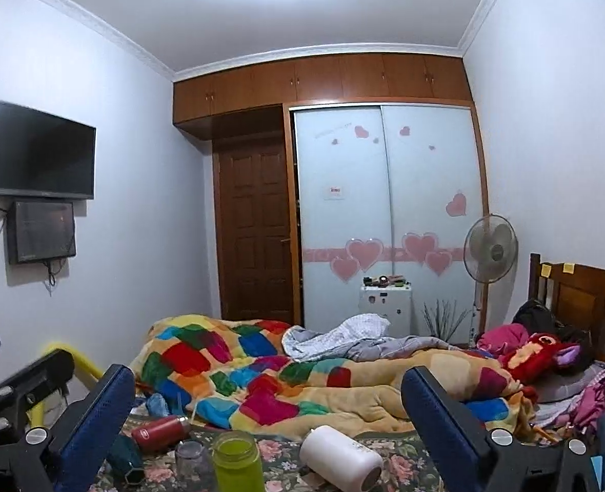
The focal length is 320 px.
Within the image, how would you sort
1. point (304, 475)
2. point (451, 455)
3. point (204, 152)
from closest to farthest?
1. point (451, 455)
2. point (304, 475)
3. point (204, 152)

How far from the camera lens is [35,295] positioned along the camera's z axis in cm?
111.9

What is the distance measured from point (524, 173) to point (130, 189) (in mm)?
2620

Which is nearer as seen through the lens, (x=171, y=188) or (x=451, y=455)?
(x=451, y=455)

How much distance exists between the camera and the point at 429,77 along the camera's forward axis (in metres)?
2.232

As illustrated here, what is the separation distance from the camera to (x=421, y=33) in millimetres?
2001

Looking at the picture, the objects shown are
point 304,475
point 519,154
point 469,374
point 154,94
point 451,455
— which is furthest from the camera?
point 154,94

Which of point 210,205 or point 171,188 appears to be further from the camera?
point 210,205

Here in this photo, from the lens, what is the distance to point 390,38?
2134mm

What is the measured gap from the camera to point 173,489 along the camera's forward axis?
405 millimetres

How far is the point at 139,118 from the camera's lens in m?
2.060

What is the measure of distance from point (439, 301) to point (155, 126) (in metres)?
2.662

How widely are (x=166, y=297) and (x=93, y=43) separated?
2.056 m

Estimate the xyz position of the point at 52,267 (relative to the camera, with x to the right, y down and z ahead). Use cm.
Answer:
(-126.7, 7.6, 125.2)

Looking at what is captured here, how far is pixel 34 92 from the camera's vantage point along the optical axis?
1056 millimetres

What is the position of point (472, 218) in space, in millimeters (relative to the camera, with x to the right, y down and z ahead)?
(1351, -243, 2248)

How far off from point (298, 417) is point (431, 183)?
2.071 meters

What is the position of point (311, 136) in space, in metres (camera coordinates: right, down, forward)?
(0.086, -0.878, 2.451)

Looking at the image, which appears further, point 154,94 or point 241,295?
point 241,295

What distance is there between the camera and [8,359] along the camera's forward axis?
885 mm

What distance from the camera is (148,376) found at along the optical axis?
0.962 metres

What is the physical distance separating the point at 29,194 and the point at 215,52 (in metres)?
1.923

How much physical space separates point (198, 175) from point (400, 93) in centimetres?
209.0
